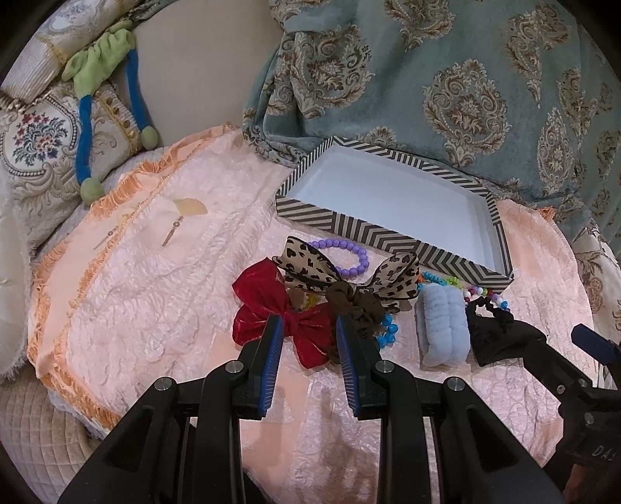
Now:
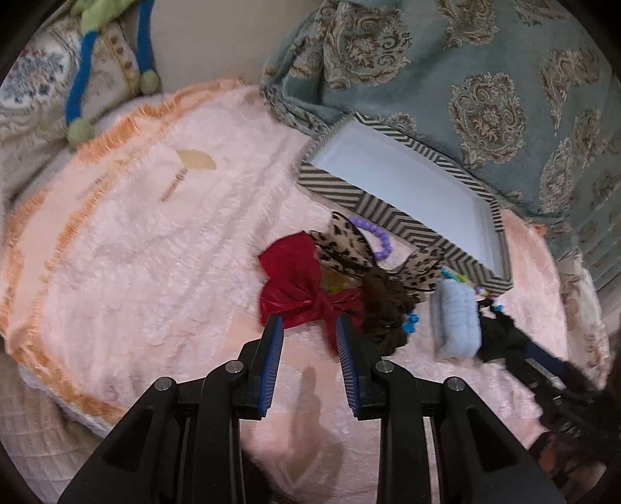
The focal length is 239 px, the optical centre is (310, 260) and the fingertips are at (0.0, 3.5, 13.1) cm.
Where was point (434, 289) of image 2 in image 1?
[416, 295]
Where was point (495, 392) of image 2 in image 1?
[501, 397]
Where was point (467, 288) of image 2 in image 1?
[452, 290]
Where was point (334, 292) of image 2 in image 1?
[304, 310]
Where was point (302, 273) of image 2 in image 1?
[268, 295]
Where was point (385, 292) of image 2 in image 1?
[345, 304]
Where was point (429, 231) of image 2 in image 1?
[406, 238]
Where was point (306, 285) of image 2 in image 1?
[274, 305]
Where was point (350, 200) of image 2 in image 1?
[325, 223]
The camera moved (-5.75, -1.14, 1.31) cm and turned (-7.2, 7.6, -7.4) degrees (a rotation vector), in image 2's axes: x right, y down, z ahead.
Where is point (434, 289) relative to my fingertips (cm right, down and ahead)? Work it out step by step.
In image 1: (416, 295)
Lens distortion: too large to triangulate
Depth by eye ≈ 22.7 cm
Right of the camera ≈ 13.1 cm
Down from the camera ≈ 3.0 cm
Offset = (right, down, depth) - fingertips = (13.1, 3.0, 22.7) - (0.0, 3.5, 13.1) = (13.1, -0.5, 9.6) cm
Between the fingers? no
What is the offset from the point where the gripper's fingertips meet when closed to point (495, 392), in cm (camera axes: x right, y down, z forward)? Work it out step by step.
In image 1: (501, 397)
Lens distortion: too large to triangulate
Depth by eye ≈ 17.9 cm
Right of the camera ≈ 21.1 cm
Down from the camera ≈ 15.1 cm
Offset = (right, down, depth) - fingertips = (21.1, 15.1, 17.9) - (0.0, 3.5, 13.1) = (21.1, 11.6, 4.8) cm
Between the fingers? no
